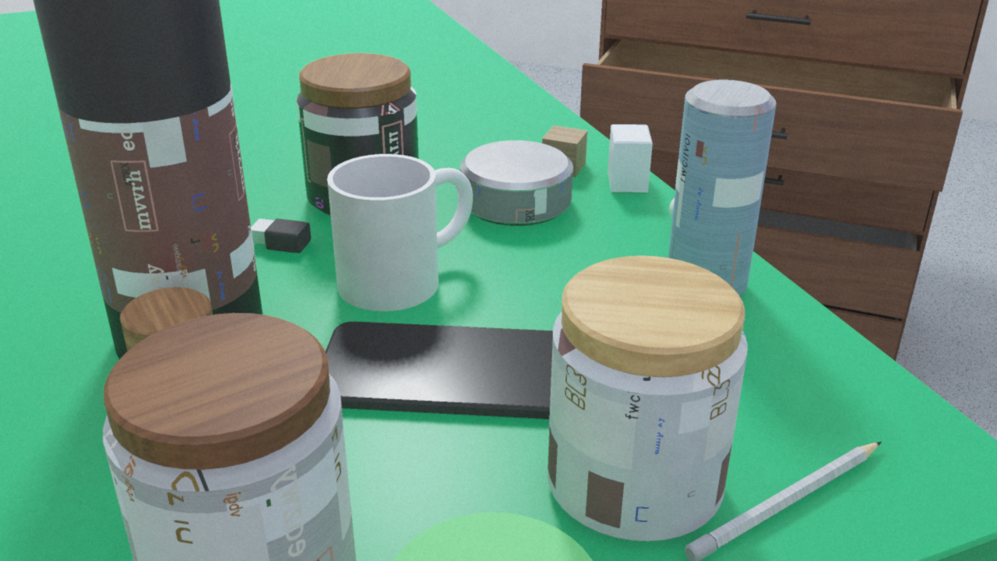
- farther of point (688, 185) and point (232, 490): point (688, 185)
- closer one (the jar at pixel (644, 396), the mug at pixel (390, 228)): jar
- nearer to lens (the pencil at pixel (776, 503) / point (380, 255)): pencil at pixel (776, 503)
